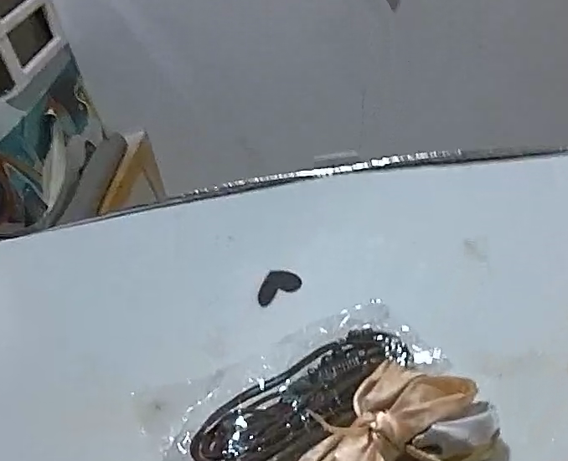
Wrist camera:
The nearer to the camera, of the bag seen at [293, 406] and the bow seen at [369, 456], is the bow.
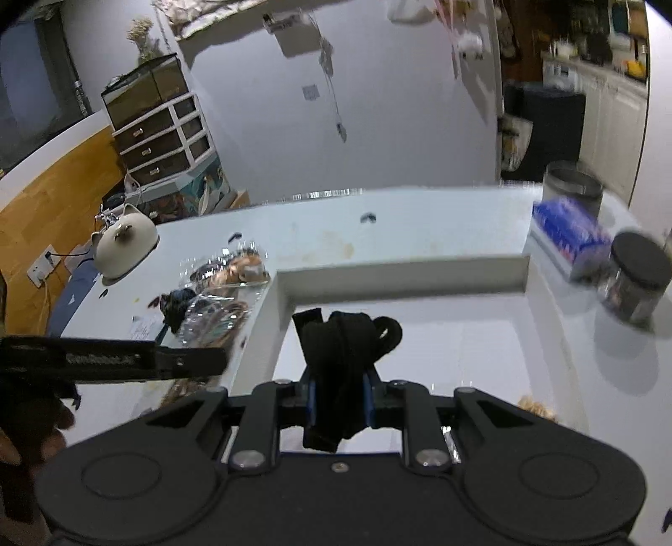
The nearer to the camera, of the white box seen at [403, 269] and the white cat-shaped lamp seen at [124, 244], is the white box.
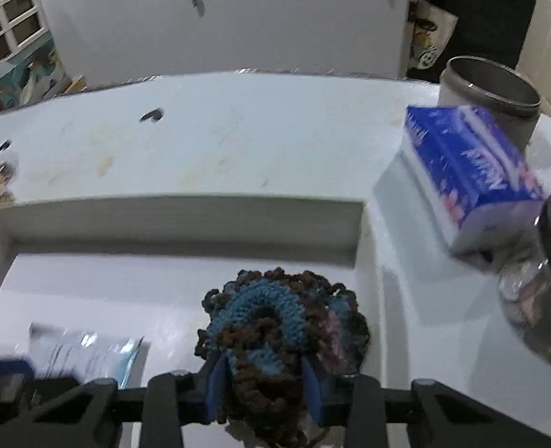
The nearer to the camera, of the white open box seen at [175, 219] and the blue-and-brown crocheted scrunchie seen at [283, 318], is the blue-and-brown crocheted scrunchie.
